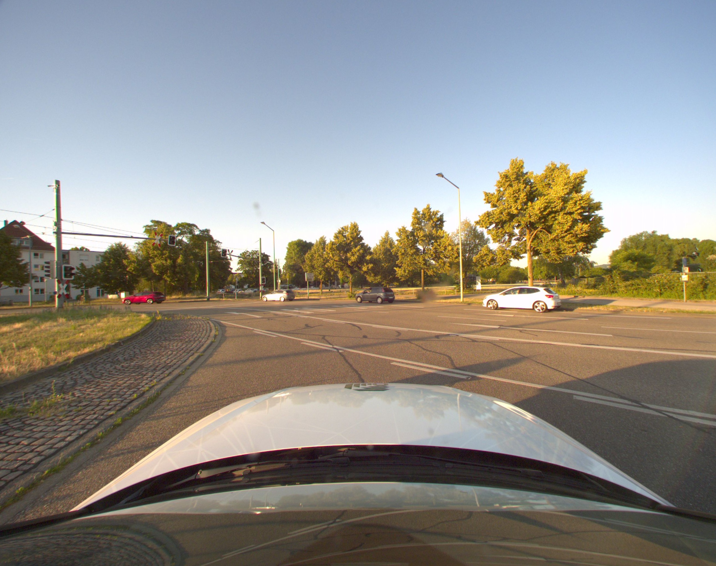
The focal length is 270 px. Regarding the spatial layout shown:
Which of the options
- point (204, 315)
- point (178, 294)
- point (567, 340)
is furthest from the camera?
point (178, 294)

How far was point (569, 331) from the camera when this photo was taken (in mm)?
8501

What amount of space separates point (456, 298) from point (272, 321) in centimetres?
1992

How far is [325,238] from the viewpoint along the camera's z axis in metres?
46.2

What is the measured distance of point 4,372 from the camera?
14.2ft

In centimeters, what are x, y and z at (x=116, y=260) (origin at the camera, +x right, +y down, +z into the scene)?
(-4241, -358, 4602)

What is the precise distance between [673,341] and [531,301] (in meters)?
8.21

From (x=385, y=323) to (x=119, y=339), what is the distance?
324 inches

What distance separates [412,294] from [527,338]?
2814 centimetres

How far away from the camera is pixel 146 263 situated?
39328 mm

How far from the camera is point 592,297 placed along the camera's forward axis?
20.9m

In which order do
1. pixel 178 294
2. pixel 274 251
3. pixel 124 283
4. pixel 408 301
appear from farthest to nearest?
pixel 178 294 → pixel 124 283 → pixel 274 251 → pixel 408 301

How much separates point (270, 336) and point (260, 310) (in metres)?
11.2

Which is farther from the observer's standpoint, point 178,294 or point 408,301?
point 178,294

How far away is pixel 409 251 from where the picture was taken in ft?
83.4

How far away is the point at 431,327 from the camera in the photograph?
956 cm

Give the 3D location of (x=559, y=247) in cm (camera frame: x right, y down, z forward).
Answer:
(1249, -215, 1704)

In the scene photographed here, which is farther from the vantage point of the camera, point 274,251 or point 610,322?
point 274,251

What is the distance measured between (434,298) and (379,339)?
19.4 meters

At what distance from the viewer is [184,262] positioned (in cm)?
3969

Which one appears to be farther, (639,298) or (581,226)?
(639,298)

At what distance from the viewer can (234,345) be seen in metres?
6.91

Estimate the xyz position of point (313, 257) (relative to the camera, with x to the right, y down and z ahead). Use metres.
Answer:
(-8.32, -3.88, 45.19)
